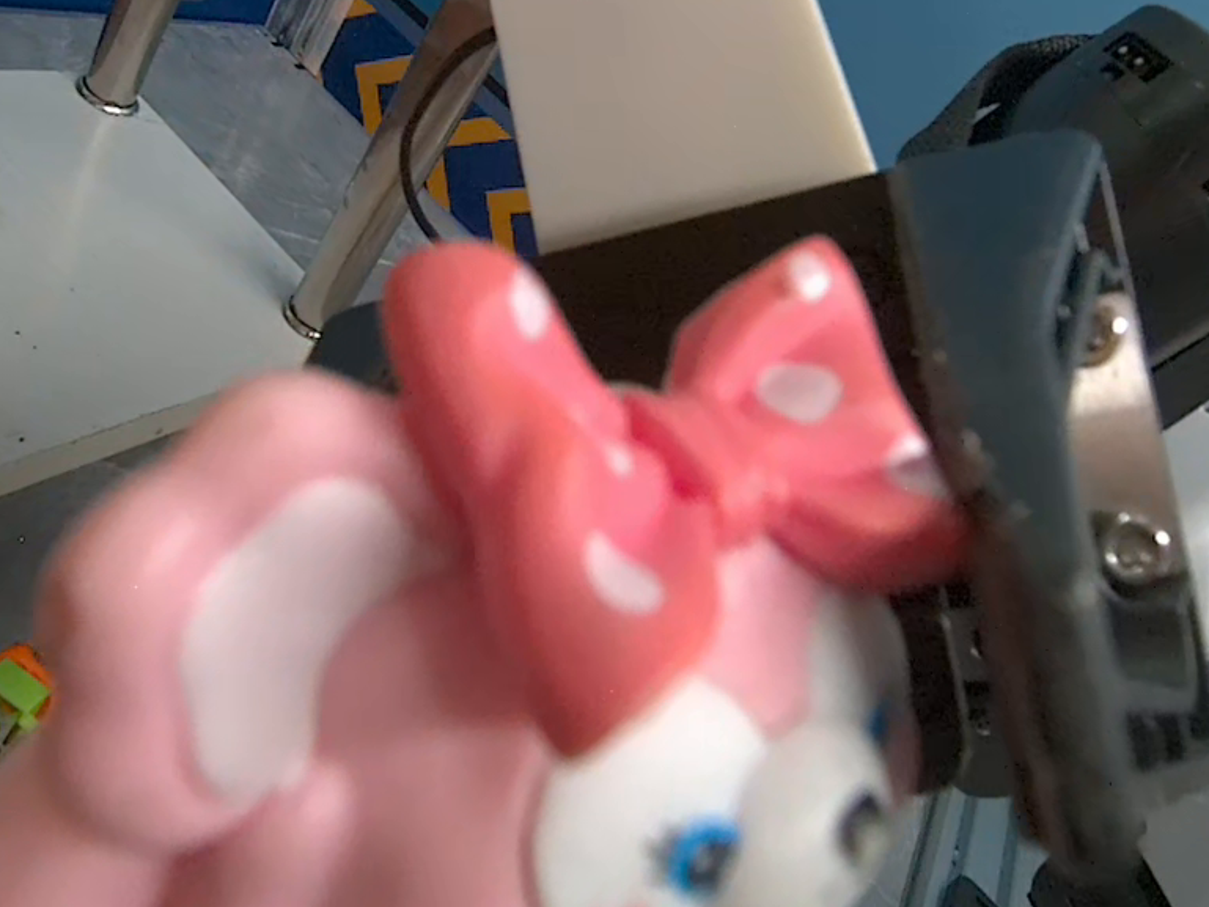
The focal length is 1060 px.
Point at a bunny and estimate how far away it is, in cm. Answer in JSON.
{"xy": [442, 805], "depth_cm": 4.9}
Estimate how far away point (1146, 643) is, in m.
0.103
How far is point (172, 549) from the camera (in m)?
0.045
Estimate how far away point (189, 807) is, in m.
0.048
